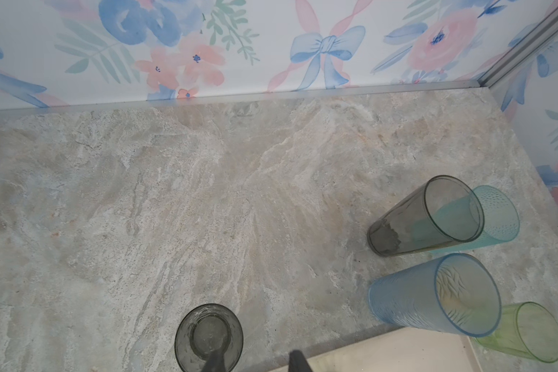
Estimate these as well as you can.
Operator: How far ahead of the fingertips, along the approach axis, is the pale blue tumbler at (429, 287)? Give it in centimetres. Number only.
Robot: 14.5
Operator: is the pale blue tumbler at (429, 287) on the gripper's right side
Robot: Yes
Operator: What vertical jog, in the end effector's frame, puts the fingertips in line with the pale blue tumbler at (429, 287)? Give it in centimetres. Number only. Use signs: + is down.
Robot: 9.3
